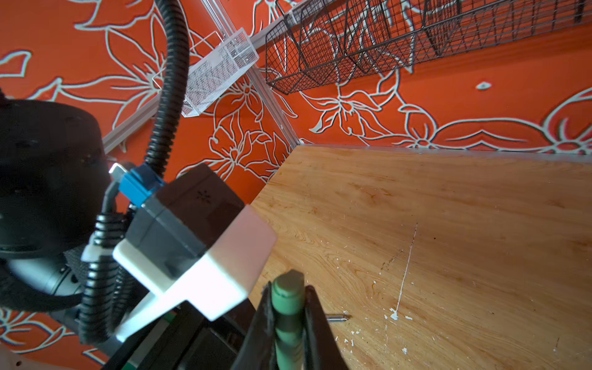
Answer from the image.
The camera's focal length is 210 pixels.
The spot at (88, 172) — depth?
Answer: about 4.5 inches
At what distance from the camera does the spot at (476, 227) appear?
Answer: about 14.3 inches
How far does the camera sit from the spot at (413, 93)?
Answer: about 19.0 inches
